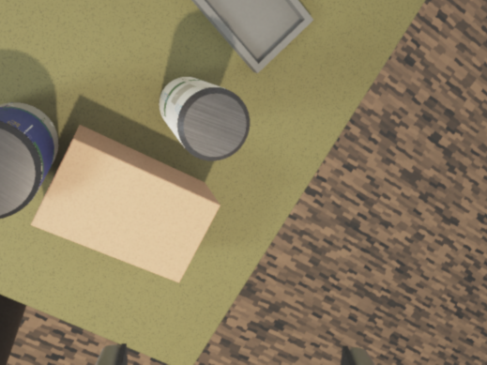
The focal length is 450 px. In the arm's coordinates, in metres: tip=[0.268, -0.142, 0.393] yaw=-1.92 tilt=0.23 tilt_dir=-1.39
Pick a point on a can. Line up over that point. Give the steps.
Can: pixel (205, 117)
Where the gripper would land: (152, 148)
Gap right in the image ≈ 0.025 m
Gap up in the image ≈ 0.051 m
Image right, in the arm's axes = (cos(yaw), sin(yaw)) = (cos(-1.92), sin(-1.92)) = (-0.342, -0.940)
Image up, in the arm's axes = (-sin(yaw), cos(yaw)) = (0.940, -0.342)
Move = gap right × image right + gap up × image up = 0.025 × (-0.342, -0.940) + 0.051 × (0.940, -0.342) = (0.039, -0.041) m
Goal = tip + move = (0.268, -0.142) + (0.039, -0.041) = (0.307, -0.183) m
Distance to move = √(0.039² + (-0.041)²) = 0.057 m
Lined up before moving (within 0.02 m)? 0.057 ≥ 0.02, so no
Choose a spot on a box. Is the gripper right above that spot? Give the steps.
Box: pixel (127, 205)
Where the gripper would land: (152, 148)
Gap right in the image ≈ -0.029 m
Gap up in the image ≈ -0.033 m
Image right, in the arm's axes = (cos(yaw), sin(yaw)) = (cos(-1.92), sin(-1.92)) = (-0.342, -0.940)
Image up, in the arm's axes = (-sin(yaw), cos(yaw)) = (0.940, -0.342)
Move = gap right × image right + gap up × image up = -0.029 × (-0.342, -0.940) + (-0.033) × (0.940, -0.342) = (-0.021, 0.039) m
Goal = tip + move = (0.268, -0.142) + (-0.021, 0.039) = (0.247, -0.103) m
Distance to move = √((-0.021)² + 0.039²) = 0.044 m
Lined up (within 0.02 m)? 0.044 ≥ 0.02, so no
